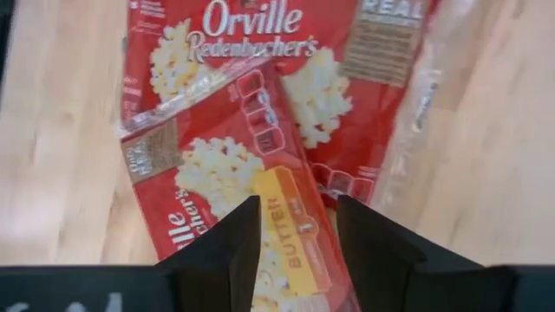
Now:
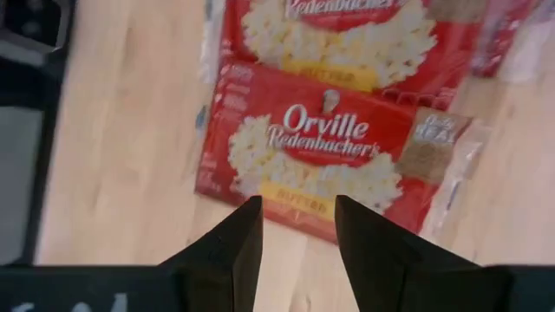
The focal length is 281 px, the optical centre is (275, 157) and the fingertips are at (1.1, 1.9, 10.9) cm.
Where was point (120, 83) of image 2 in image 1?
[61, 18]
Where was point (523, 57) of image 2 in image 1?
out of view
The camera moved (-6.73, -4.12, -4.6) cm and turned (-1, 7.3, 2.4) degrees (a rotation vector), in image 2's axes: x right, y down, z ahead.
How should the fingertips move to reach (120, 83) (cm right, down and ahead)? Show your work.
In image 1: (61, 18)
Lens distortion: small
Without the rotation = (61, 18) rotated by (1, -7.3, -2.4) degrees = (-11, 6)
Parallax in x = -11 − 120 = -131 px
Pixels from centre = -11 − 275 = -286 px
Depth = (focal length × move right − pixels from centre × move ahead) / parallax = (281 × (-6.73) − (-286) × (-4.6)) / (-131) = (-1891.13 − 1315.6) / (-131) = -3206.73 / (-131) = 24.5 cm
Right of the camera = (x − centre x) × depth / focal length = (120 − 275) × 24.5 / 281 = -13.5 cm
Down from the camera = (y − centre y) × depth / focal length = (83 − 157) × 24.5 / 281 = -6.5 cm
From the fingertips = (right, down, depth) − fingertips = (-13.5, -6.5, 24.5) − (1.1, 1.9, 10.9) = (-14.6, -8.4, 13.6) cm
Is that point where the fingertips would close? no
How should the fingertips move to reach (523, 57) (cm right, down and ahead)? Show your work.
In image 1: out of view, so can't triangulate
Depth ≈ 17.4 cm
Right of the camera ≈ 15.5 cm
Down from the camera ≈ -6.3 cm
From the fingertips = (right, down, depth) − fingertips = (15.5, -6.3, 17.4) − (1.1, 1.9, 10.9) = (14.4, -8.2, 6.5) cm
Is that point where the fingertips would close? no
